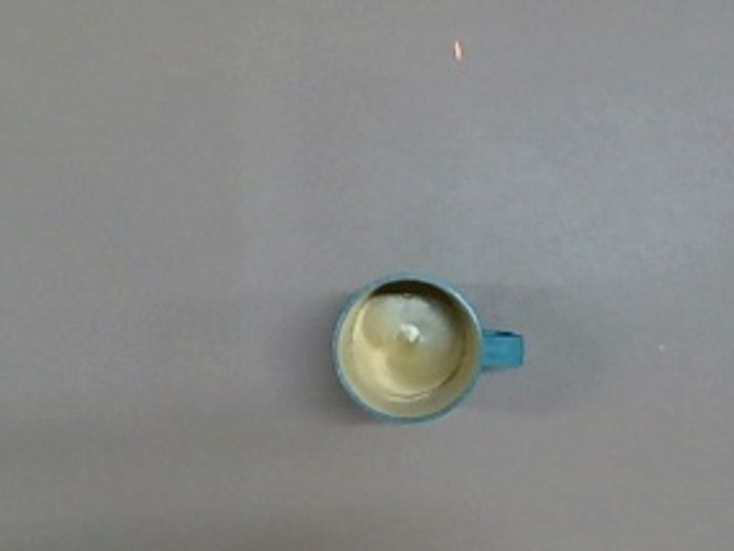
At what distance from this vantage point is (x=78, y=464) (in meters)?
0.652

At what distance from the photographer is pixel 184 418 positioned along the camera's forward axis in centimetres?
64.9

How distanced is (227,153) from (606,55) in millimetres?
250

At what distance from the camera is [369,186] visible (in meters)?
0.644

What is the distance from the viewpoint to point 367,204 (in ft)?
2.114

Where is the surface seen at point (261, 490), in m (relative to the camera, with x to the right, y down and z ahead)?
(-0.067, 0.139, 0.645)

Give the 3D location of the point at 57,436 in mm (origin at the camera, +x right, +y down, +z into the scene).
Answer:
(-197, 104, 653)

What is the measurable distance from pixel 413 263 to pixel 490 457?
13.4cm

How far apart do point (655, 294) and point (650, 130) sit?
106 millimetres

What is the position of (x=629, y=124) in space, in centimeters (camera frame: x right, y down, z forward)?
(17.0, -9.7, 63.5)

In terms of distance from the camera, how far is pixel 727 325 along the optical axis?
2.064 feet

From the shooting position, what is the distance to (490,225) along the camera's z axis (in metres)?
0.639

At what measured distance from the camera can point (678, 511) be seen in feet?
2.064

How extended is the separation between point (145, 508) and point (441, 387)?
0.207 m

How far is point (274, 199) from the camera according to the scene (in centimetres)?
64.8

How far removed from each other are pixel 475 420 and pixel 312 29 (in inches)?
10.66

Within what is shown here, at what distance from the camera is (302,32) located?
648 mm

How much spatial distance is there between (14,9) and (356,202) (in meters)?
0.248
